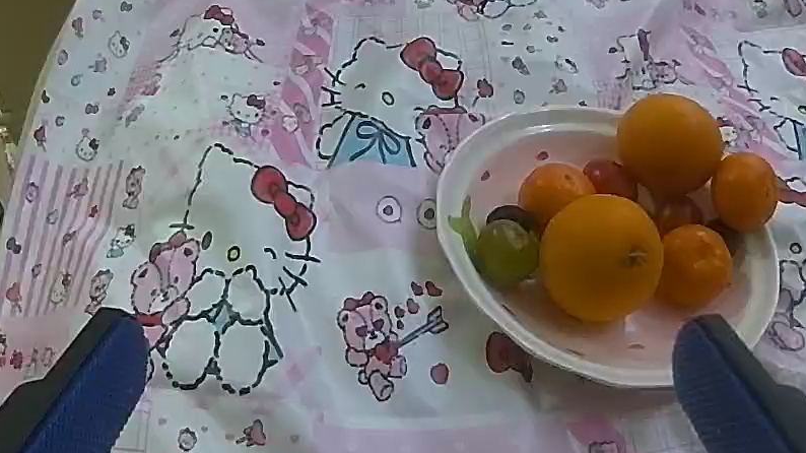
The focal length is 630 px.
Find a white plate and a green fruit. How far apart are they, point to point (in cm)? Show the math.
White plate: pixel (626, 354), depth ≈ 28.2 cm
Green fruit: pixel (508, 254), depth ≈ 29.8 cm
Difference across the image ≈ 7.8 cm
Depth difference = 29.8 - 28.2 = 1.6 cm
Total distance = √(difference across the image² + depth difference²) = √(7.8² + 1.6²) = 8.0 cm
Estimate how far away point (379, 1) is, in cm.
50.1
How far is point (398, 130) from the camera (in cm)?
38.1
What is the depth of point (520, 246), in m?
0.299
